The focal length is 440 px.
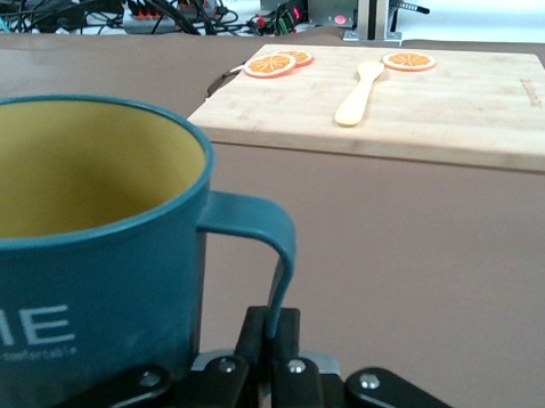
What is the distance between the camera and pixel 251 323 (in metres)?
0.15

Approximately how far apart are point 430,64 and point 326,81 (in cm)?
11.9

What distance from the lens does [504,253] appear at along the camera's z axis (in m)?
0.26

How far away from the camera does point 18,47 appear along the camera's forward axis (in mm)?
704

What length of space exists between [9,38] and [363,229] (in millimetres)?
742

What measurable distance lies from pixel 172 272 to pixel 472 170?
0.938ft

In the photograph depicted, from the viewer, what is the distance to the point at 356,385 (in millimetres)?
110

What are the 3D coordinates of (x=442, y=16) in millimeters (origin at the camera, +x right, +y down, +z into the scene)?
(291, -320, 721)

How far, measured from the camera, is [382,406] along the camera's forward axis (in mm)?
102

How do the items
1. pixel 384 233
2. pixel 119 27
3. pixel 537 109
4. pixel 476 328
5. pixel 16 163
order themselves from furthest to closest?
pixel 119 27 → pixel 537 109 → pixel 384 233 → pixel 476 328 → pixel 16 163

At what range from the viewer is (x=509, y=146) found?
32.2cm

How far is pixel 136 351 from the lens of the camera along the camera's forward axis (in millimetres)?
112

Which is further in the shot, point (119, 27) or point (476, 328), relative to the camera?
point (119, 27)

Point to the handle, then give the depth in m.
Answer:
[263,217], 0.123 m

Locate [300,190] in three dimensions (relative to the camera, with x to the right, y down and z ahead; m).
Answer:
(0.021, -0.010, 0.325)

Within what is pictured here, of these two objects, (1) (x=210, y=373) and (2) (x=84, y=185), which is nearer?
(1) (x=210, y=373)

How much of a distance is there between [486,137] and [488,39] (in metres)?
0.35

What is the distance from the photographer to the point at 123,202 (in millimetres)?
155
